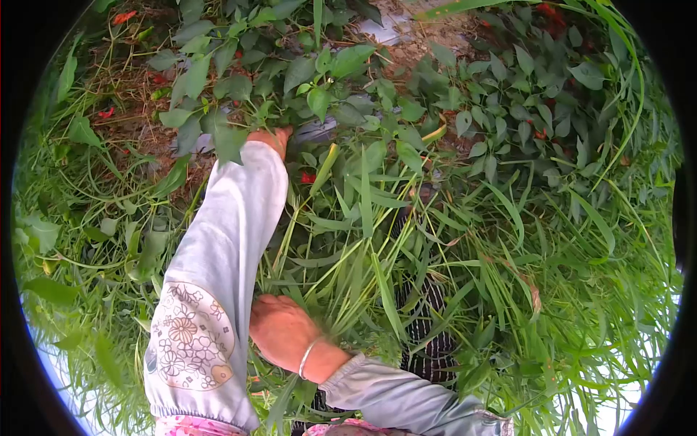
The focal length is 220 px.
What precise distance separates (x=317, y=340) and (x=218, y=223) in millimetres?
174

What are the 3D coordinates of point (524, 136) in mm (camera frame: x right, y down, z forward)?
(276, -131, 257)

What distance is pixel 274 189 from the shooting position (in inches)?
11.91

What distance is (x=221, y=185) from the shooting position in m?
0.24

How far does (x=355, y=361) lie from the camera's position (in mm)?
221

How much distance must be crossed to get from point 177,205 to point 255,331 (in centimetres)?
47.0

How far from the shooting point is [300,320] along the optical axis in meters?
0.25

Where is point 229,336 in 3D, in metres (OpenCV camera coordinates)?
(-0.101, 0.097, 0.145)

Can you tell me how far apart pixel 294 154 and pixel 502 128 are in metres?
0.38

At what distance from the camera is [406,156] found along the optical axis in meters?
0.27

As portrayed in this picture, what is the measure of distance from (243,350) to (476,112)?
43.8 cm

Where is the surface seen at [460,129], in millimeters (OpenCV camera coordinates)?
(181, -148, 317)

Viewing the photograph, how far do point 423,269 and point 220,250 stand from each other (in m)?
0.33

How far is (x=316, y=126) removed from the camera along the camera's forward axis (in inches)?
17.31

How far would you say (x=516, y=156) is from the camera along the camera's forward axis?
366mm

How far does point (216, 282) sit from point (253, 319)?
0.313 feet

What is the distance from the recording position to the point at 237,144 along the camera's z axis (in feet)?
0.74

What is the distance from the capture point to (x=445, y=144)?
1.594ft
